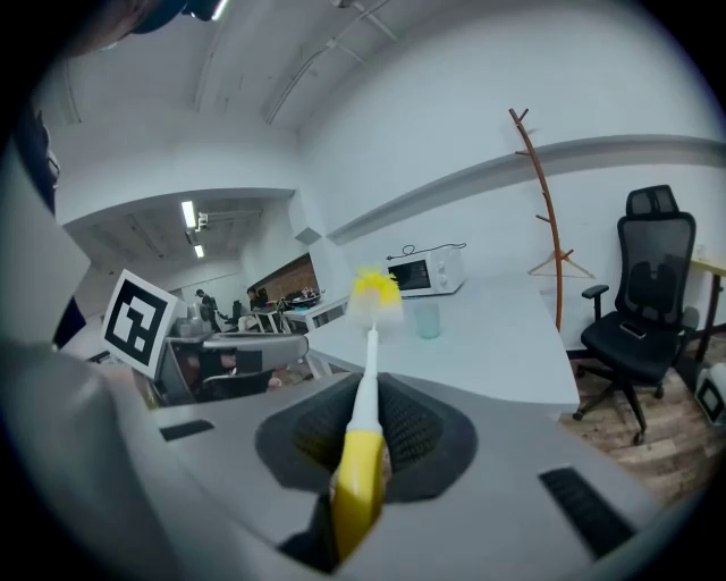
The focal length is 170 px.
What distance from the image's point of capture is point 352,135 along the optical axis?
4.263ft

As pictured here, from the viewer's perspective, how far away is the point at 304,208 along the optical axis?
175.2 cm

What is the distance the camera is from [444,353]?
404 millimetres

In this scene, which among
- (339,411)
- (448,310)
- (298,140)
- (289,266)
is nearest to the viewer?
(339,411)

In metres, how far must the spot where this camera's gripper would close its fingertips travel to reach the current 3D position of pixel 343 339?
0.584

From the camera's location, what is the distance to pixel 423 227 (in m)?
1.283

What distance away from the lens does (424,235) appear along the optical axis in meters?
1.291

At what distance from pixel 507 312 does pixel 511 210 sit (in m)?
0.819

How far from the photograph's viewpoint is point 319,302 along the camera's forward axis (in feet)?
5.649

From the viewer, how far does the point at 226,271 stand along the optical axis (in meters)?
4.595

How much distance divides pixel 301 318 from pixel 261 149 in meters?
1.986

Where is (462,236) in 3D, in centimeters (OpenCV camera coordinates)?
(66.8, -37.1, 110.9)

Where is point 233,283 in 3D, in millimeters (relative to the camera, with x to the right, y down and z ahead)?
(-4376, -176, 4691)

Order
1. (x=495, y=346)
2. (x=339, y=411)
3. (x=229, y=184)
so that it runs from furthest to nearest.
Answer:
(x=229, y=184)
(x=495, y=346)
(x=339, y=411)

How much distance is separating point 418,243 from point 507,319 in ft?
3.338

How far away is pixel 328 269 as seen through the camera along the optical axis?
1.943 m

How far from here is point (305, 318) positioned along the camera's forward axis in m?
1.423

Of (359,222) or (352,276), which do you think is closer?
(359,222)

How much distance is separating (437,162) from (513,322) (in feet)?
3.586

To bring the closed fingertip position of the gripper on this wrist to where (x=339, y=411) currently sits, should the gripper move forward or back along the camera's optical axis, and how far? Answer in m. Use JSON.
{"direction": "back", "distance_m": 0.023}

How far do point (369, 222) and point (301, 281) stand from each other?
1.754 metres

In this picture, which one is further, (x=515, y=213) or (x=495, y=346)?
(x=515, y=213)

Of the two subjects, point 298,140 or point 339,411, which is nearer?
point 339,411

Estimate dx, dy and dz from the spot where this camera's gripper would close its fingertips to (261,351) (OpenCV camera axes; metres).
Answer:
(-0.090, 0.004, 0.029)

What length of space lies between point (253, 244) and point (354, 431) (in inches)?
199.70

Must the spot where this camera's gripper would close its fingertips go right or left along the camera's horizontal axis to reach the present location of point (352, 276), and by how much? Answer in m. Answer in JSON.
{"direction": "left", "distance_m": 0.182}

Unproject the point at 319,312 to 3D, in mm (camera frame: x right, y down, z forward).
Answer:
(-451, 221, 1526)
